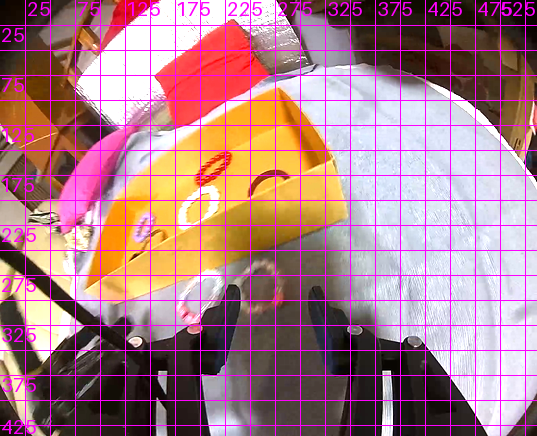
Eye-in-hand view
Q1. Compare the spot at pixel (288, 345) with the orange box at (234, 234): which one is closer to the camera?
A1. The spot at pixel (288, 345) is in front.

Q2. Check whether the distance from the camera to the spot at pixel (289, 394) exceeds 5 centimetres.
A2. yes

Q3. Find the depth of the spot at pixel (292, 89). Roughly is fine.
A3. It's about 35 centimetres away.

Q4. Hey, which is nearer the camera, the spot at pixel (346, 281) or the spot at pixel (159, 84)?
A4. The spot at pixel (346, 281) is nearer.

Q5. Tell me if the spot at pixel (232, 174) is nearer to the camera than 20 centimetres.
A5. no

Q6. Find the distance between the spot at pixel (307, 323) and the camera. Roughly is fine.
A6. It's 13 centimetres away.

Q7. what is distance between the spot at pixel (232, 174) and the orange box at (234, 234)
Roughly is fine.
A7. Roughly 13 centimetres.

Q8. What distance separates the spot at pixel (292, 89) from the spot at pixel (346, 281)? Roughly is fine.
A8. About 40 centimetres.

